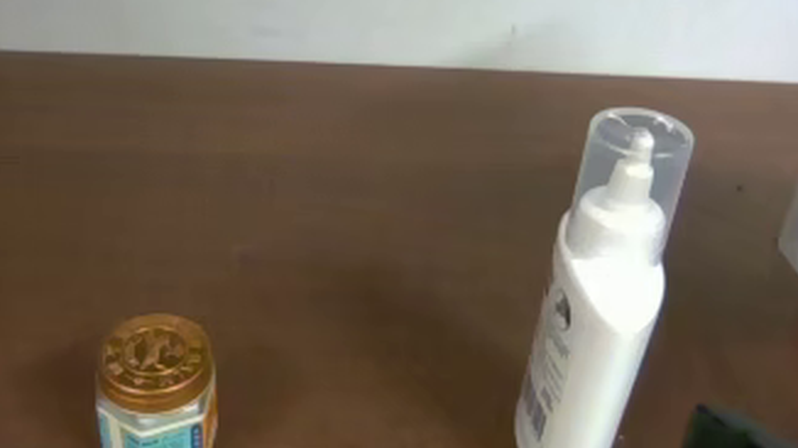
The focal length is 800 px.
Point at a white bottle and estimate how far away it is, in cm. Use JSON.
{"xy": [596, 317], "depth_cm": 23.8}
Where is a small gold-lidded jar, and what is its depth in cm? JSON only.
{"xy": [155, 402], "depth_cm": 26.4}
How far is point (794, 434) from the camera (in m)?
0.318
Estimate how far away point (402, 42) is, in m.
0.631
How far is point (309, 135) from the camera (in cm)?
53.0
